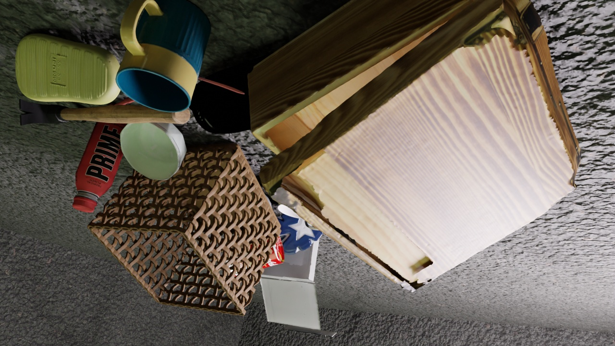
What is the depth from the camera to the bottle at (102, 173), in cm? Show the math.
Opposite edges: (116, 123), (81, 211)
Real size parallel to the image plane ≈ 16.8 cm
Size in the image = √((116 − 81)² + (211 − 123)²) = 95 px
Focal length ≈ 440 px
Depth = focal length × real size / size in the image = 440 × 16.8 / 95 = 77.8 cm
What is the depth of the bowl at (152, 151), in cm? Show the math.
Opposite edges: (121, 149), (186, 149)
Real size parallel to the image plane ≈ 11.6 cm
Size in the image = 186 − 121 = 65 px
Depth = focal length × real size / size in the image = 440 × 11.6 / 65 = 78.5 cm
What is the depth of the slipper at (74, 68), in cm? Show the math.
Opposite edges: (15, 62), (119, 68)
Real size parallel to the image plane ≈ 14.5 cm
Size in the image = √((119 − 15)² + (68 − 62)²) = 104 px
Depth = focal length × real size / size in the image = 440 × 14.5 / 104 = 61.3 cm
